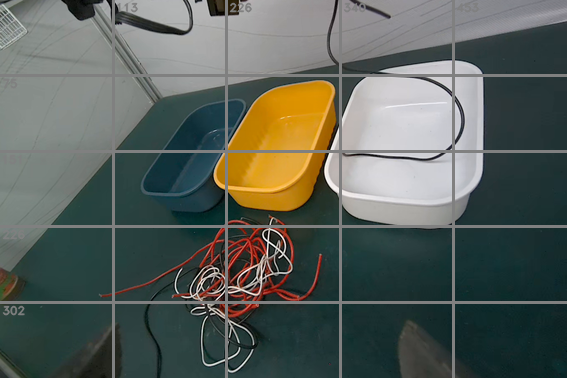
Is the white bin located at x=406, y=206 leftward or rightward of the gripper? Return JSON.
{"answer": "right"}
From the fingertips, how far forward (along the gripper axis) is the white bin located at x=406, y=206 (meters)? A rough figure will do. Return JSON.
{"answer_m": 0.19}
